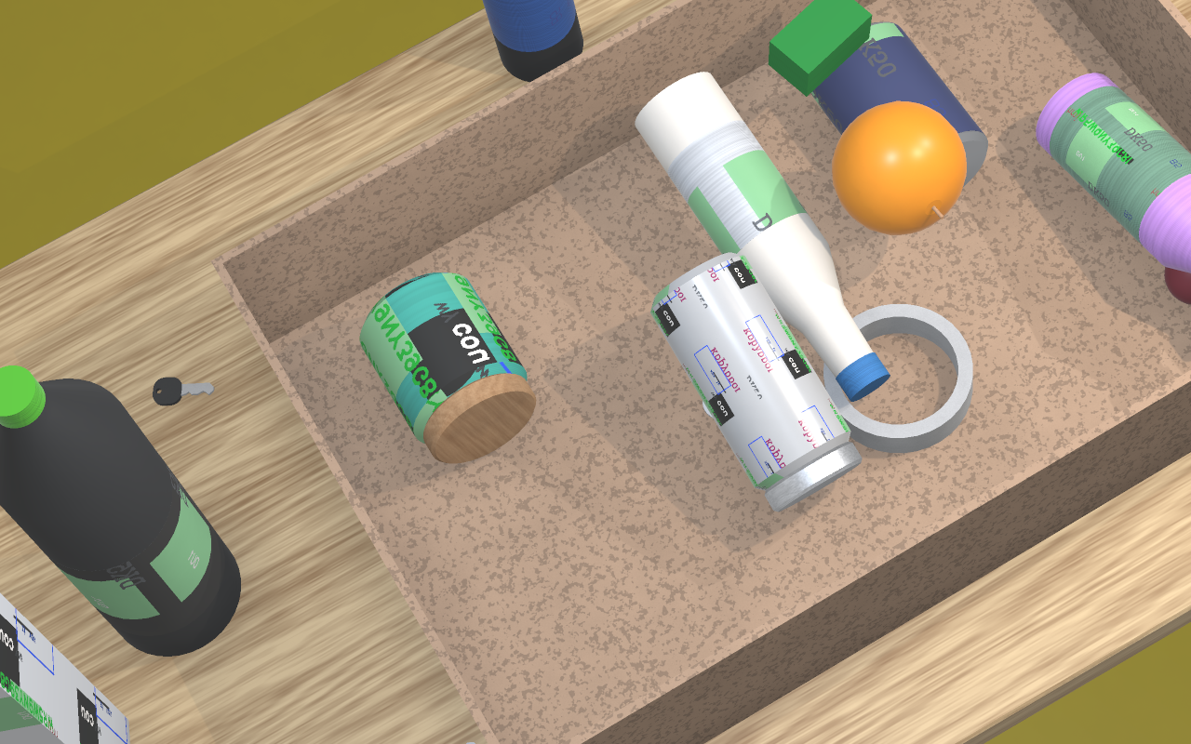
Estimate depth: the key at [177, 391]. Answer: 1.65 m
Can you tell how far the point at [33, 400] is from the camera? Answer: 1.31 m
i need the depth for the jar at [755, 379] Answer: 1.50 m
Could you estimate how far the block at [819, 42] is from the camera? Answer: 1.57 m
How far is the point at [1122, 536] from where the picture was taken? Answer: 1.52 m
